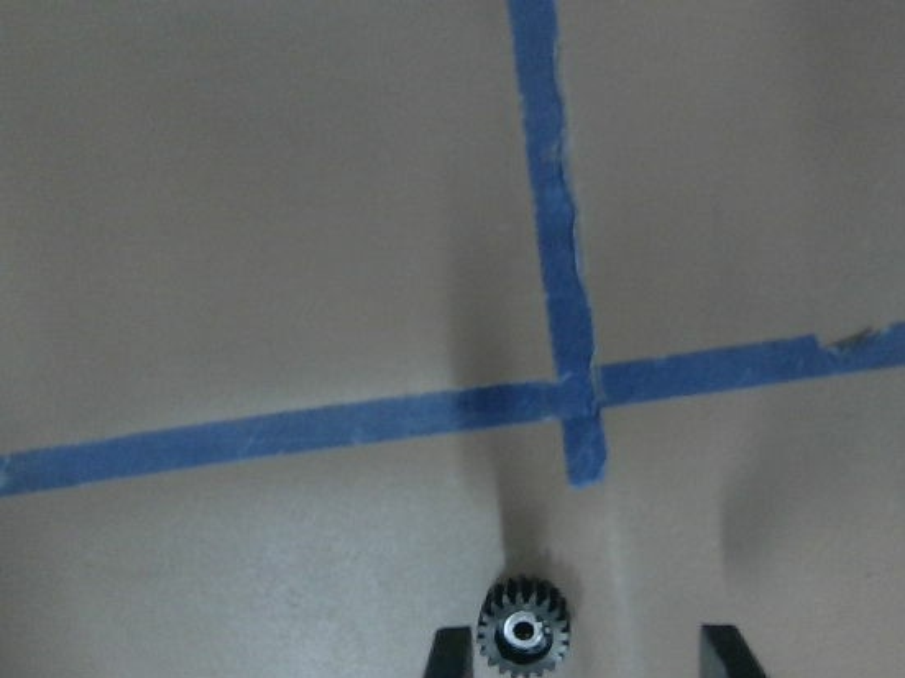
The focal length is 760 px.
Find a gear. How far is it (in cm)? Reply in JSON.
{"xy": [523, 619], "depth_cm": 18.0}
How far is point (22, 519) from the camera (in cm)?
18.4
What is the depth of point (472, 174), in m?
0.168
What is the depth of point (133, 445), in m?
0.180
